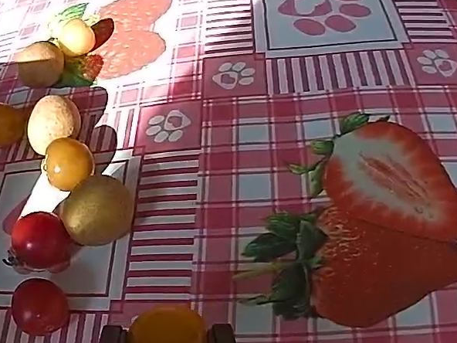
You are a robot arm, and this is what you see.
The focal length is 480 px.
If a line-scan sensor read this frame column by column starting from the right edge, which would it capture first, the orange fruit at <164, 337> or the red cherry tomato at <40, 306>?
The orange fruit.

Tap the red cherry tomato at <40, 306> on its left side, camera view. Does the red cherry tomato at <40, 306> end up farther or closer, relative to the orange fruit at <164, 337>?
Closer.

